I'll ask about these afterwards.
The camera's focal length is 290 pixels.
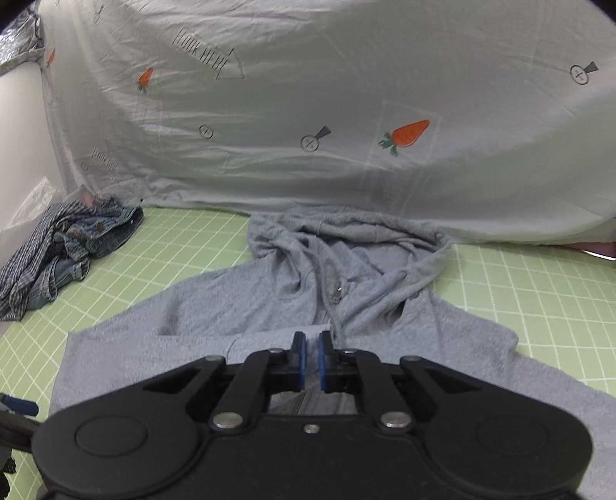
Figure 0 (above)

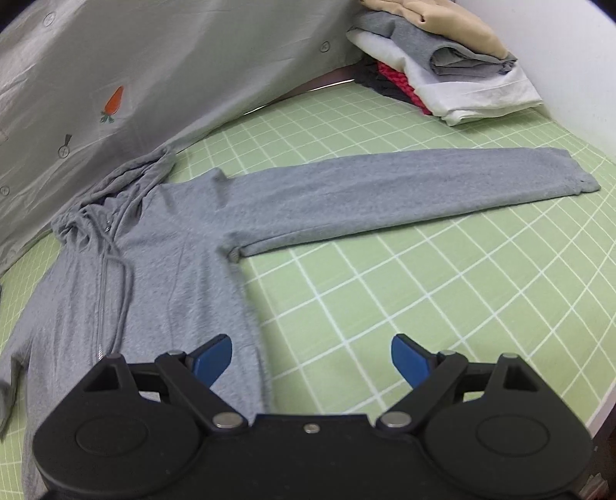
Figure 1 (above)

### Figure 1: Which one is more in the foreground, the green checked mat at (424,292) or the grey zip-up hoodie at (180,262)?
The green checked mat.

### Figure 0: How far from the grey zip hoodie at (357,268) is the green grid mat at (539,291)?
0.257 m.

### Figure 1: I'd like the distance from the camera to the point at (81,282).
0.295 m.

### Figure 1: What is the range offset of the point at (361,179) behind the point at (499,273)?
0.092 m.

